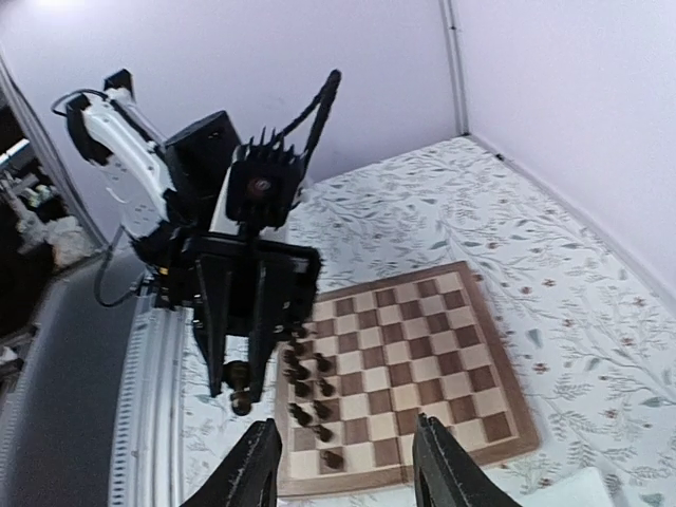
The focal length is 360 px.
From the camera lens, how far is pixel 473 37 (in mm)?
674

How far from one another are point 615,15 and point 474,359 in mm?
499

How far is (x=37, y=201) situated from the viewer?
1050 mm

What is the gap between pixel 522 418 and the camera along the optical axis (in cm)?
31.5

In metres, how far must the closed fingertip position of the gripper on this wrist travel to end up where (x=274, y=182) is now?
0.12

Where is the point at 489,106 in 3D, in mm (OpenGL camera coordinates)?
(346, 335, -739)

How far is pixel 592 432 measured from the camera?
29.2 centimetres

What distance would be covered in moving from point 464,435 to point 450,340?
123mm

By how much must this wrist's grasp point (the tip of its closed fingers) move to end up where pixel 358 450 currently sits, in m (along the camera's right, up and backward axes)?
(0.018, -0.157, -0.247)

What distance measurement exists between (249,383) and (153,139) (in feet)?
0.98

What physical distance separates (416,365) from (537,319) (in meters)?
0.18

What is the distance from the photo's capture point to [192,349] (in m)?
0.54

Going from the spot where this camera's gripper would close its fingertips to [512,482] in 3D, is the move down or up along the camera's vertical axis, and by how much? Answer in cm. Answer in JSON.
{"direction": "down", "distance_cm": 18.4}

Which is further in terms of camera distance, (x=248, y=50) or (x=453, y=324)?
(x=248, y=50)

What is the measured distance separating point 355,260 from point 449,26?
61.0cm

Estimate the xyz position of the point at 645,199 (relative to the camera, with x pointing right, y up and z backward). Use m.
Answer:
(0.452, 0.077, -0.395)

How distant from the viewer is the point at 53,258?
0.97 meters

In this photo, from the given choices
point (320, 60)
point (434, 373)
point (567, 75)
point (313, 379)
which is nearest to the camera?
point (434, 373)

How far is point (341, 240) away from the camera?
65.5 cm

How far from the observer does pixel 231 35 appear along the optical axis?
641mm

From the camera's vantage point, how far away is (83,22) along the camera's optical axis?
0.52m

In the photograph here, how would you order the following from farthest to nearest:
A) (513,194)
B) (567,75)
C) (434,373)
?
(513,194), (567,75), (434,373)

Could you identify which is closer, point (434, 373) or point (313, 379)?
point (434, 373)

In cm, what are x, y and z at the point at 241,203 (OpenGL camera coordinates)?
(-5.1, 2.5, -18.2)

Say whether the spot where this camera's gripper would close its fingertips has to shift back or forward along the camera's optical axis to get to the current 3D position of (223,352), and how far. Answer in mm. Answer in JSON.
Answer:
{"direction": "forward", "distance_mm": 81}

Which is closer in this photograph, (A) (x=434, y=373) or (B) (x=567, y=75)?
(A) (x=434, y=373)

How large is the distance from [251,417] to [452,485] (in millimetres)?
423
